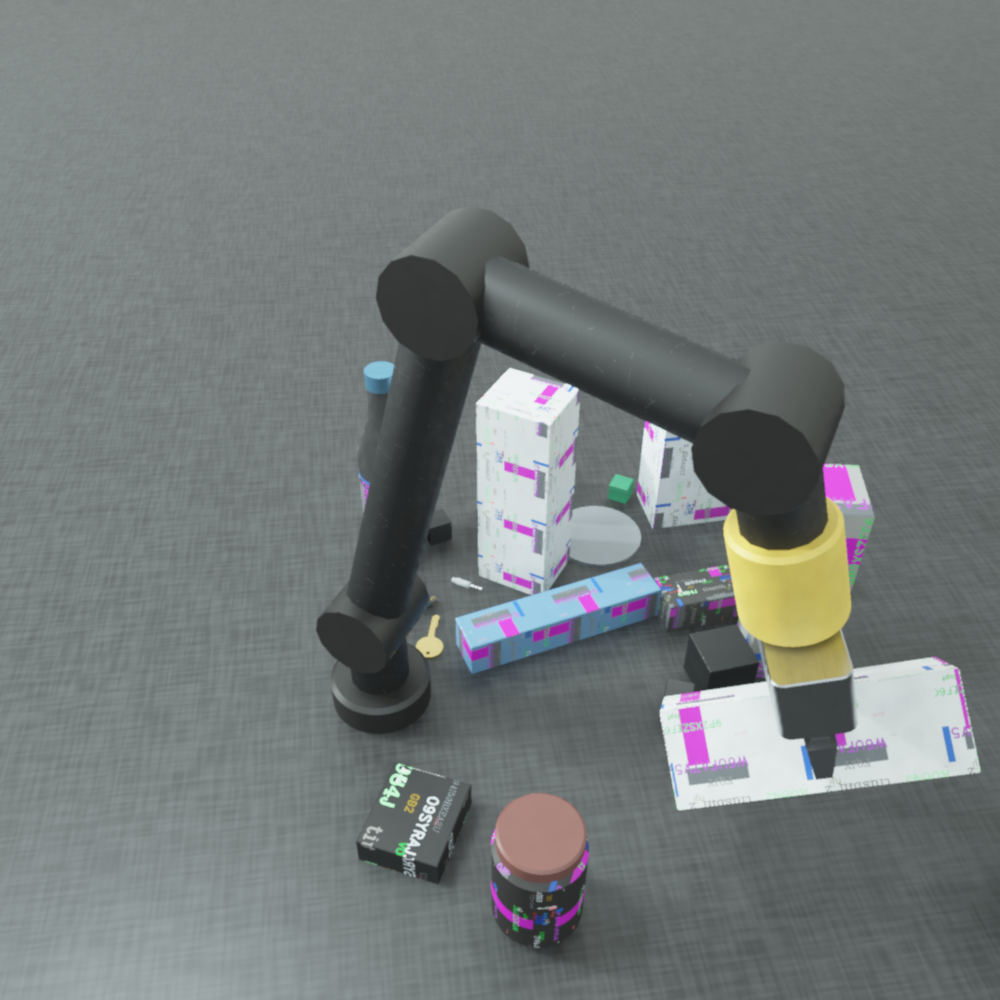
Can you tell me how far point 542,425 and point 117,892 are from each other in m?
0.516

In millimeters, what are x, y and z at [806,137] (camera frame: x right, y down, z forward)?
(615, -728, 2034)

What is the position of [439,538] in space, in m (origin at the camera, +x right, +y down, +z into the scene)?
(-0.066, 0.042, 1.102)

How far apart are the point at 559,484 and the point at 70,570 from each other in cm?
52.8

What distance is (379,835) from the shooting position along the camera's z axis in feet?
2.633

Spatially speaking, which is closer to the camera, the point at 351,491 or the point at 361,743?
the point at 361,743

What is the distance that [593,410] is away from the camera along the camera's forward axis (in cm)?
130.1

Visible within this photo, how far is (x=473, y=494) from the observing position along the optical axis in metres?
1.170

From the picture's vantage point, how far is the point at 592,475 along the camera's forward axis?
119.8 centimetres

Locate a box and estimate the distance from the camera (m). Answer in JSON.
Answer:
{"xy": [761, 764], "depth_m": 0.701}

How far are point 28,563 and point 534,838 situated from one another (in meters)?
0.663

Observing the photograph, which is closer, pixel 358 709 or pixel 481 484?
pixel 358 709

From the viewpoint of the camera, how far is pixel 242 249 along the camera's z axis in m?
1.645

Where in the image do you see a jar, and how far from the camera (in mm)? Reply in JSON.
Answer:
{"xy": [538, 869], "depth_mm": 696}

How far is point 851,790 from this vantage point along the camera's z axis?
868 millimetres

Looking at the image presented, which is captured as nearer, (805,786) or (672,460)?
(805,786)

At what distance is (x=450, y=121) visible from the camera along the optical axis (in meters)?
2.095

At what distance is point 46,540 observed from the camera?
1107 millimetres

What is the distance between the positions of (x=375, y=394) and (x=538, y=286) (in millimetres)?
385
